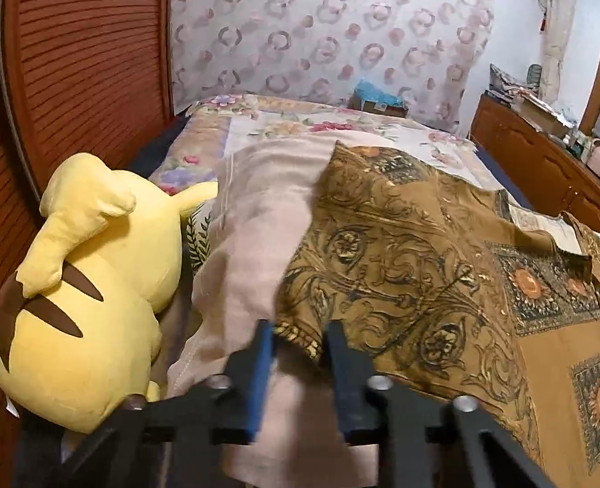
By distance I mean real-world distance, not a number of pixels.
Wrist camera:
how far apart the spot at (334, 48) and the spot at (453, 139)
The spot at (334, 48) and the spot at (453, 139) sit about 96.2 centimeters from each other.

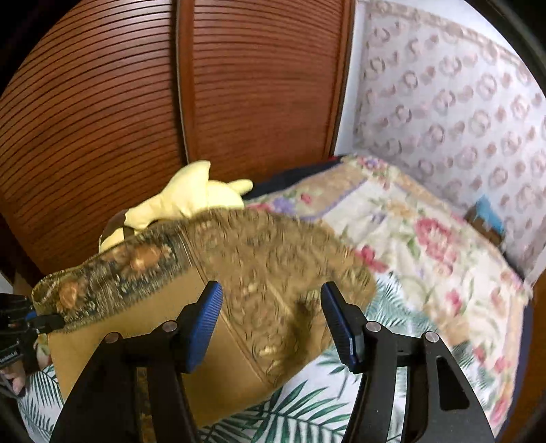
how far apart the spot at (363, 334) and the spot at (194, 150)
The spot at (363, 334) and the spot at (194, 150) sit about 64.5 centimeters from each other.

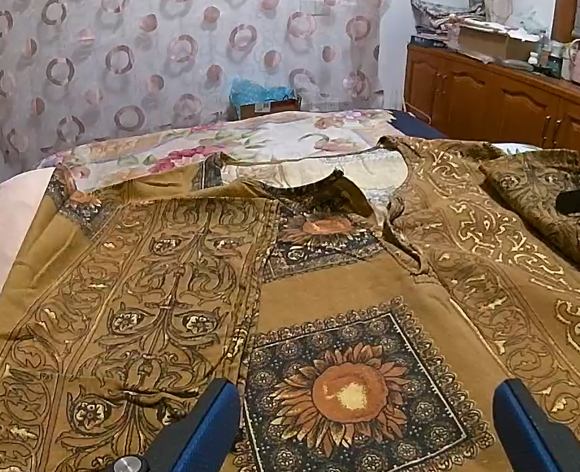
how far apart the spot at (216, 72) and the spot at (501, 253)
The spot at (216, 72) and the spot at (501, 253) sit about 193.5 centimeters from each other.

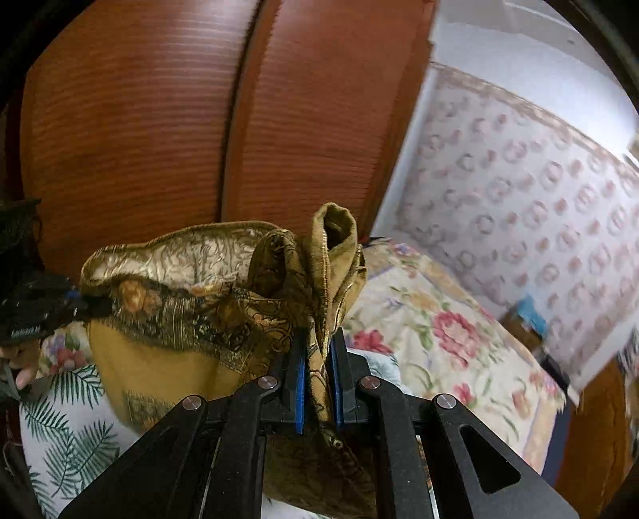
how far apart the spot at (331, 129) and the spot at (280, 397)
The spot at (331, 129) and the spot at (280, 397) sit about 89.6 centimeters from each other.

